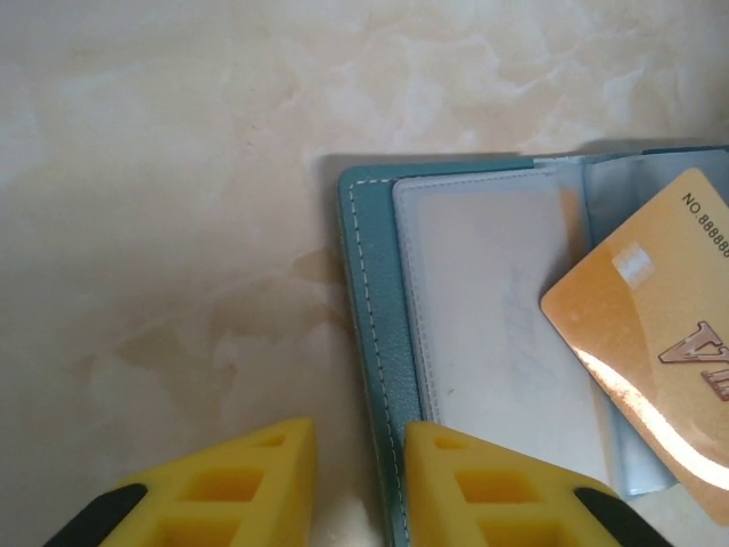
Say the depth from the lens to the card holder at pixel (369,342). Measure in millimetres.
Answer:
around 96 millimeters
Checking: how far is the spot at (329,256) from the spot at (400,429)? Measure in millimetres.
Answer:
around 41 millimeters
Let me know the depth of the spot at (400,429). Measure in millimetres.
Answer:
around 98 millimeters
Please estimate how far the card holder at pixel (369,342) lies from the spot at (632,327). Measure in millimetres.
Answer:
around 73 millimeters
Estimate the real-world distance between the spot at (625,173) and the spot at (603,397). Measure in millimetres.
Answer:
around 63 millimeters
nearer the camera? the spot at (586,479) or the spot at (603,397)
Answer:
the spot at (586,479)
